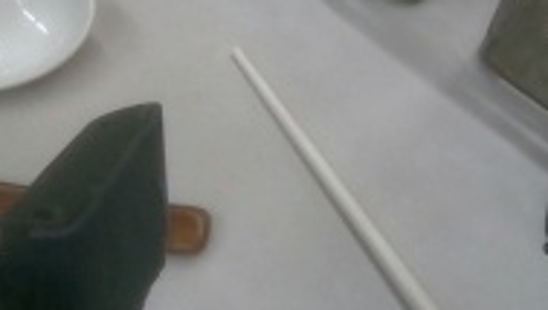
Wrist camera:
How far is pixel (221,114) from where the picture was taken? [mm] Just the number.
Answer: 236
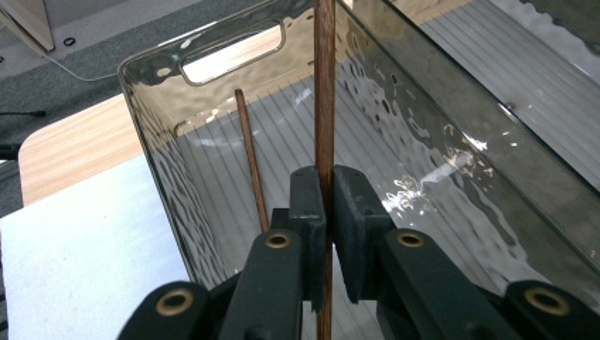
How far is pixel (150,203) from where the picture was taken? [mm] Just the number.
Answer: 236
